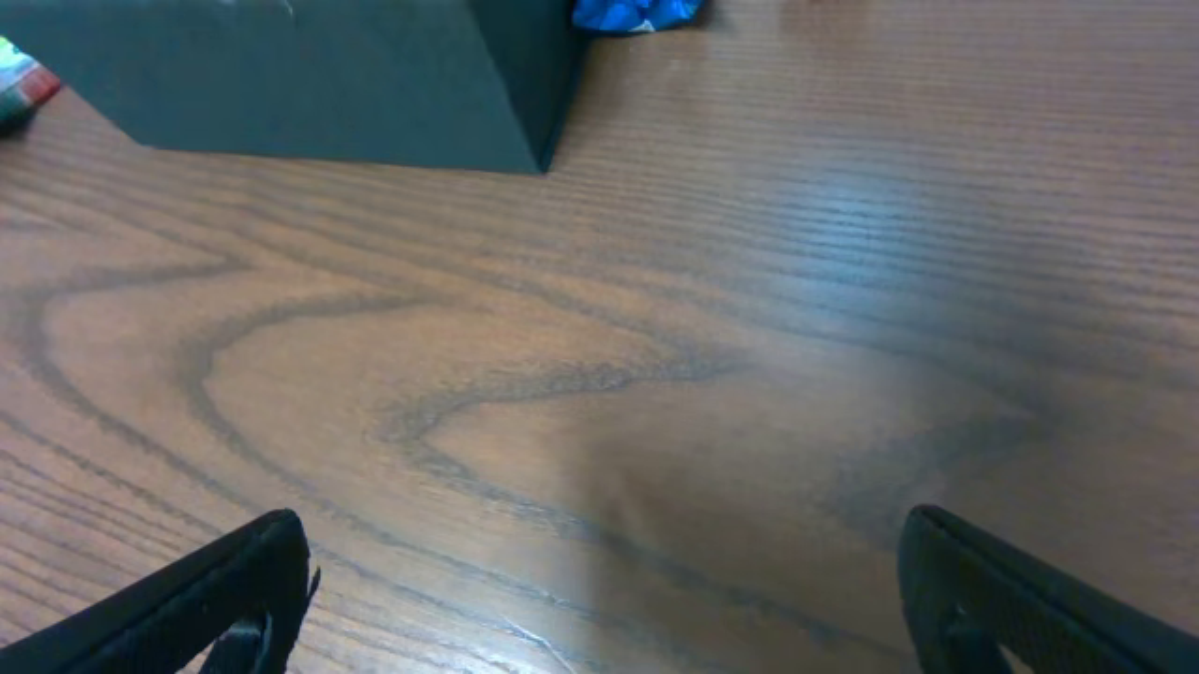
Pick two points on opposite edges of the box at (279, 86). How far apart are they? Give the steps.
True span ≈ 19.8 cm
Endpoints: (72, 86), (572, 86)
Span in pixels = 572 - 72 = 500 px
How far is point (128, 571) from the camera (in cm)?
19.4
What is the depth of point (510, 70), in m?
0.196
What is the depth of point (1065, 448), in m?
0.159
